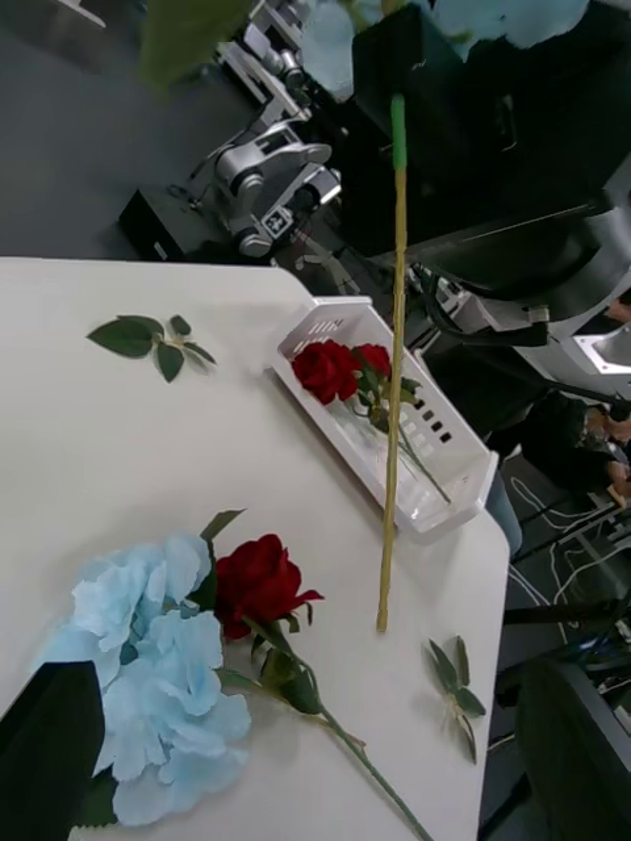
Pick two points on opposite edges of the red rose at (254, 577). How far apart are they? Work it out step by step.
Physical size ≈ 6.6 cm
Edges: (239, 546), (275, 619)
Size in the image = √((275 - 239)² + (619 - 546)²) = 81 px
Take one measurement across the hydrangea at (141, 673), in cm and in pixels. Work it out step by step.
Physical size ≈ 16.9 cm
Edges: (112, 554), (176, 812)
Size in the image = √((176 - 112)² + (812 - 554)²) = 266 px
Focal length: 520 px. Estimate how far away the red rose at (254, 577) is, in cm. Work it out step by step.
Depth = focal length · physical size / size in the image = 520 · 6.6 / 81 = 42.4 cm
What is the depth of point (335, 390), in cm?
70.9
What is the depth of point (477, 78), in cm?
17.7
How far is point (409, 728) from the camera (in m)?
0.510
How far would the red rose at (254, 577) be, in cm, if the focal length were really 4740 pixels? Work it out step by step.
Depth = focal length · physical size / size in the image = 4740 · 6.6 / 81 = 386.2 cm
